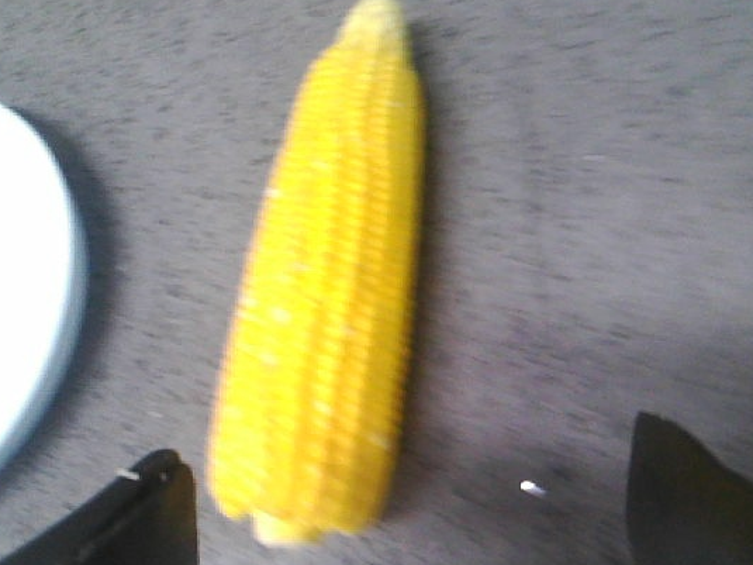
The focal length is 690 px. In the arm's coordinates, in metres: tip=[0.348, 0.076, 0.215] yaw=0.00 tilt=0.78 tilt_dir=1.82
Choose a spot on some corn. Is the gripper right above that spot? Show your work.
Corn: at (311, 381)
Spot straight below the gripper: (498, 536)
Offset right in the picture ≈ -0.042 m
Offset up in the picture ≈ 0.038 m
Picture right, in the arm's axes = (cos(yaw), sin(yaw)) = (cos(0.00), sin(0.00)) = (1.000, 0.000)
Picture up, in the arm's axes = (-sin(yaw), cos(yaw)) = (0.000, 1.000)
Move = offset right * picture right + offset up * picture up = -0.042 * (1.000, 0.000) + 0.038 * (0.000, 1.000) = (-0.042, 0.038) m
New position = tip + move = (0.348, 0.076) + (-0.042, 0.038) = (0.306, 0.114) m
Distance to move = sqrt((-0.042)^2 + 0.038^2) = 0.057 m
Lined up (within 0.02 m)? 0.057 >= 0.02, so no
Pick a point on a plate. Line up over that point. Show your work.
Plate: at (20, 244)
Spot straight below the gripper: (498, 536)
Offset right in the picture ≈ -0.177 m
Offset up in the picture ≈ 0.113 m
Picture right, in the arm's axes = (cos(yaw), sin(yaw)) = (cos(0.00), sin(0.00)) = (1.000, 0.000)
Picture up, in the arm's axes = (-sin(yaw), cos(yaw)) = (0.000, 1.000)
Move = offset right * picture right + offset up * picture up = -0.177 * (1.000, 0.000) + 0.113 * (0.000, 1.000) = (-0.177, 0.113) m
New position = tip + move = (0.348, 0.076) + (-0.177, 0.113) = (0.171, 0.189) m
Distance to move = sqrt((-0.177)^2 + 0.113^2) = 0.210 m
Lined up already (within 0.02 m)? 0.210 >= 0.02, so no
